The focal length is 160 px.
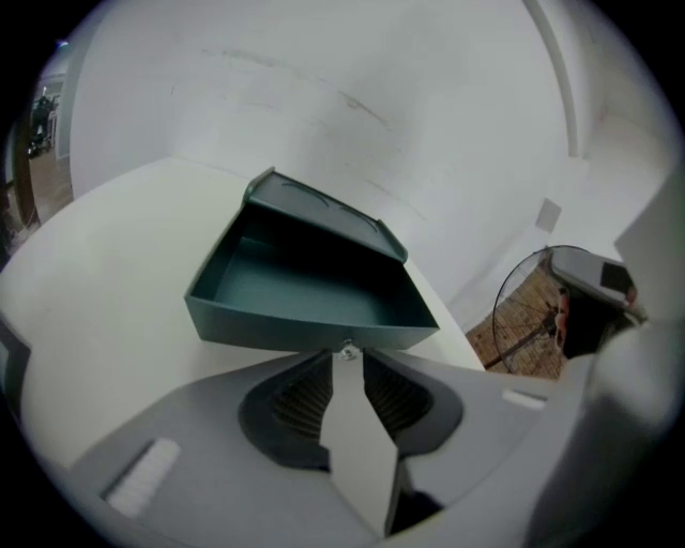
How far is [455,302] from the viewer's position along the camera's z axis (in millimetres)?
1114

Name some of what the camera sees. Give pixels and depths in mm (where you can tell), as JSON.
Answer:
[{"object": "small silver knob", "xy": [345, 350]}, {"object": "drawer", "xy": [311, 284], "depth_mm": 228}]

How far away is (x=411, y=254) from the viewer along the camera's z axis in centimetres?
64.5

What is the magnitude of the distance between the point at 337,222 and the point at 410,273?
312 mm

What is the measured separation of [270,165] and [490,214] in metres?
0.921

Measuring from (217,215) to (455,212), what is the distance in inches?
29.15

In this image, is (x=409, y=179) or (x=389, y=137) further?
(x=409, y=179)

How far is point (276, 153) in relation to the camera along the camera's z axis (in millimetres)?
315

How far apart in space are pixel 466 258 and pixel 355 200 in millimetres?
729

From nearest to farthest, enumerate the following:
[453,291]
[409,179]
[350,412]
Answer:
[350,412], [409,179], [453,291]

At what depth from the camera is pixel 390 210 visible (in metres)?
0.489

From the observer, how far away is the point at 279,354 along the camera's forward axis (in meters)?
0.148

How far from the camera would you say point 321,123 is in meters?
0.292

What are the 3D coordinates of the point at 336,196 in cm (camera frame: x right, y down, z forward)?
(-2.2, -21.5, 42.4)

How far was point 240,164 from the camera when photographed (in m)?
0.306

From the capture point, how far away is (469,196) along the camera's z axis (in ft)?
1.664

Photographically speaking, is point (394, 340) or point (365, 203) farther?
point (365, 203)

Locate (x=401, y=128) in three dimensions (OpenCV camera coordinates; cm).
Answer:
(15.0, -38.0, 32.6)
